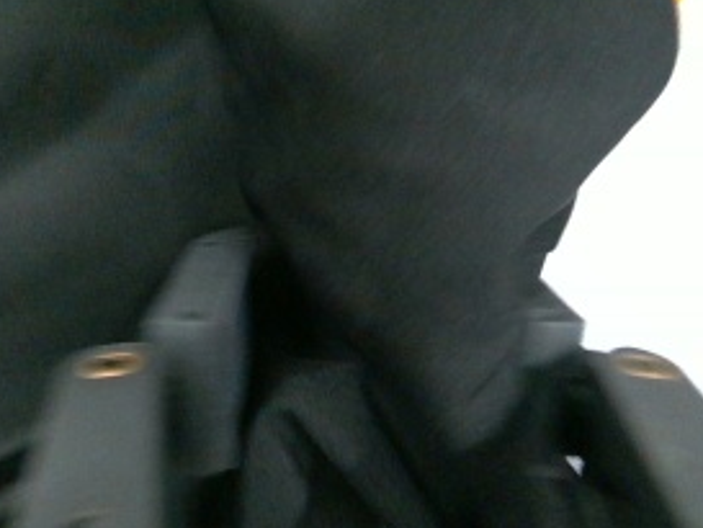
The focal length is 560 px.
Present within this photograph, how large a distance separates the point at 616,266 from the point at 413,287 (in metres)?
0.091

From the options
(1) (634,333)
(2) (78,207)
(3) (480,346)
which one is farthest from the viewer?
(1) (634,333)

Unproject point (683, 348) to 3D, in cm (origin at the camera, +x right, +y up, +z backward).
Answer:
(8.1, -2.1, -14.1)

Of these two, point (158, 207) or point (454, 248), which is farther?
point (158, 207)

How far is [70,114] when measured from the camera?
10.0 centimetres

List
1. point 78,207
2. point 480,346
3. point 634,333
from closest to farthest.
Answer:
point 480,346
point 78,207
point 634,333

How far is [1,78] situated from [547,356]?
0.103 meters

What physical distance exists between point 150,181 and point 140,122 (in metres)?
0.011

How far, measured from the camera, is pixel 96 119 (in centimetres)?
10.1

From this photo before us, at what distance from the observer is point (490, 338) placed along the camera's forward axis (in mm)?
75

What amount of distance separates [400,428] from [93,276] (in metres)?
0.058

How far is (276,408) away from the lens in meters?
0.076

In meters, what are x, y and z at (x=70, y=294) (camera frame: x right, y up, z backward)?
(-0.048, -0.005, -0.092)

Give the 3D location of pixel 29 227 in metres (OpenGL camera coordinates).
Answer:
(-0.056, 0.006, -0.093)

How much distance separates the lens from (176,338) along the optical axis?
0.210 feet

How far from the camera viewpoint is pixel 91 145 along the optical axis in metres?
0.100

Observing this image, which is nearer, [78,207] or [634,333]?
[78,207]

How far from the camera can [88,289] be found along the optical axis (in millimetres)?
93

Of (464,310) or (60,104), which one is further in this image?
(60,104)

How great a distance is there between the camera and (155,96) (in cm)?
10.2

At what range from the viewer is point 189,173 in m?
0.101
